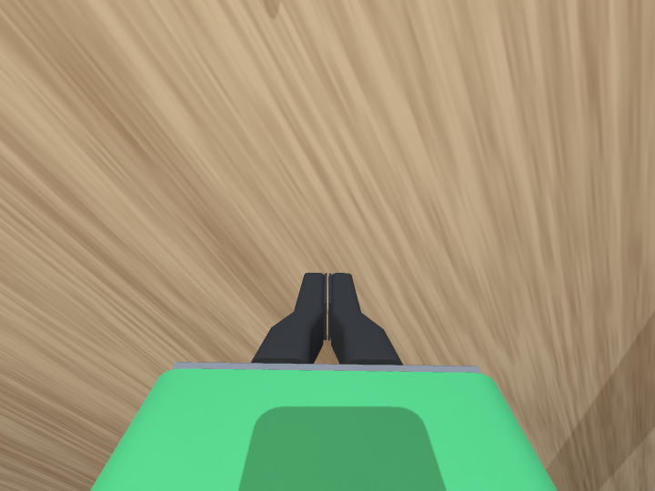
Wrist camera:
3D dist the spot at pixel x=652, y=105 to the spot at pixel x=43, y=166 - 27.1 cm
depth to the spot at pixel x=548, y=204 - 13.4 cm
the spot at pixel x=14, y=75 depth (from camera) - 10.6 cm
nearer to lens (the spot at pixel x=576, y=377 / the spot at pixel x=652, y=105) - the spot at pixel x=652, y=105
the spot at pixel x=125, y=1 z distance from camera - 9.6 cm
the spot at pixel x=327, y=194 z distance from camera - 13.1 cm
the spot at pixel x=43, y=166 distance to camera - 12.3 cm
